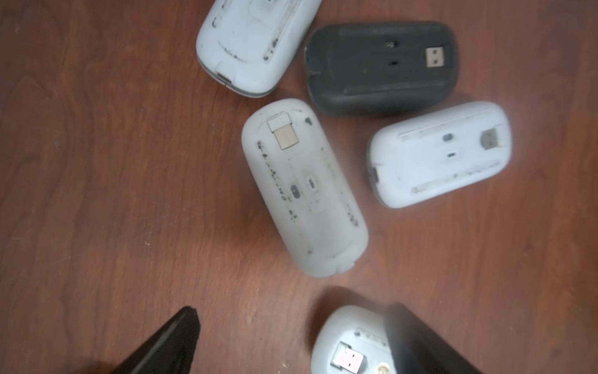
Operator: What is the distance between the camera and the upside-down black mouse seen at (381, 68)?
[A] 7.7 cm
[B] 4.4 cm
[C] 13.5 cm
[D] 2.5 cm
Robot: [C]
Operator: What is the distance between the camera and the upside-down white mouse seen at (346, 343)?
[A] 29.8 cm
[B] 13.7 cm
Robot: [B]
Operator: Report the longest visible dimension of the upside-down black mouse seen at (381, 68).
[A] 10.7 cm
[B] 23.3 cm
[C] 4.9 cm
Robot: [A]
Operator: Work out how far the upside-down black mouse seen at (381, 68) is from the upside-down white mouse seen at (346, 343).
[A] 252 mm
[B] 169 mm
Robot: [B]
